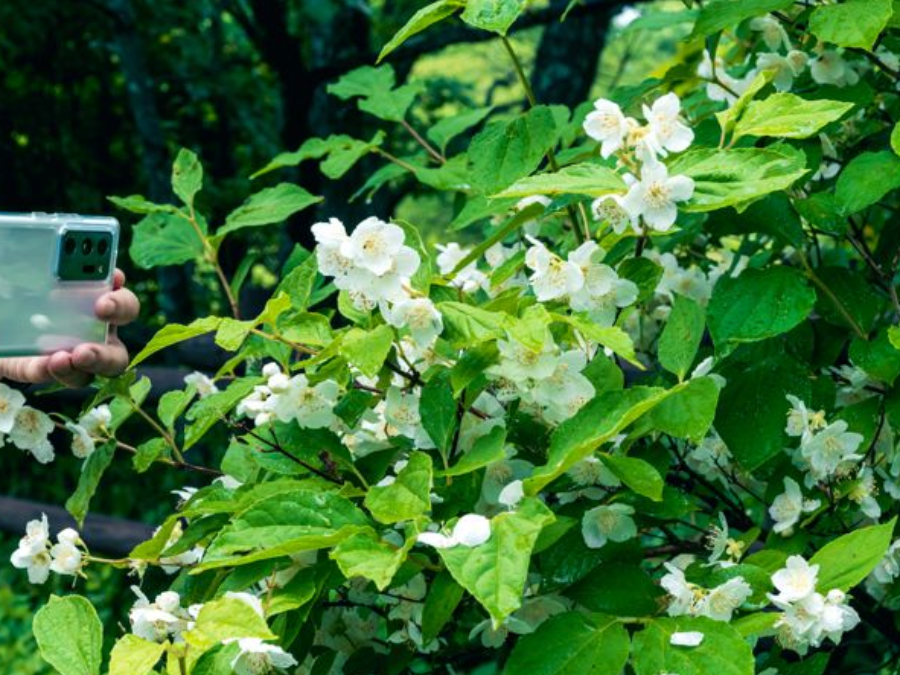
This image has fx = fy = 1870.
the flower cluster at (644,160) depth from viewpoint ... 112 cm.
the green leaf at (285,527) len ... 9 cm.
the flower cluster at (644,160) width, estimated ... 5 cm.
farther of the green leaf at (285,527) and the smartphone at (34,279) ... The smartphone.
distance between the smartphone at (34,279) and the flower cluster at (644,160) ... 46 cm.
